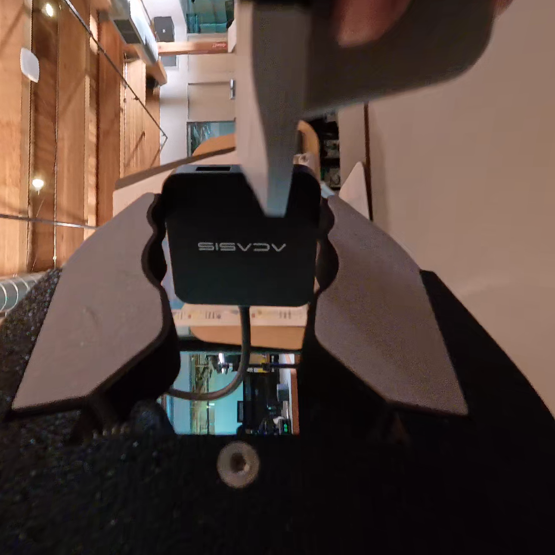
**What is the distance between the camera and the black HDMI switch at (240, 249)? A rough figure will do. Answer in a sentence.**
The black HDMI switch at (240, 249) is at a depth of 139 mm.

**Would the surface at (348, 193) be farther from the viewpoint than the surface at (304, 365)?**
Yes.

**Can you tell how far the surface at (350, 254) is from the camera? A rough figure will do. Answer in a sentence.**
The estimated depth of the surface at (350, 254) from the camera is 97 mm.

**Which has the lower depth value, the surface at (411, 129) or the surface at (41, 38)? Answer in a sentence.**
Measured from the camera, the closer of the surface at (411, 129) and the surface at (41, 38) is the surface at (411, 129).

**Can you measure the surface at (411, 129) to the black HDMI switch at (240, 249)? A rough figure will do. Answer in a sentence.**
The real-world distance between the surface at (411, 129) and the black HDMI switch at (240, 249) is approximately 332 mm.

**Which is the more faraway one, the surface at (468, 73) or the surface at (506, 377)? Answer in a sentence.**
For the surface at (468, 73) versus the surface at (506, 377), the deeper object is the surface at (468, 73).

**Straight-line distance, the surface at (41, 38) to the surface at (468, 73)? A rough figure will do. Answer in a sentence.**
distance from the surface at (41, 38) to the surface at (468, 73) is roughly 5249 mm

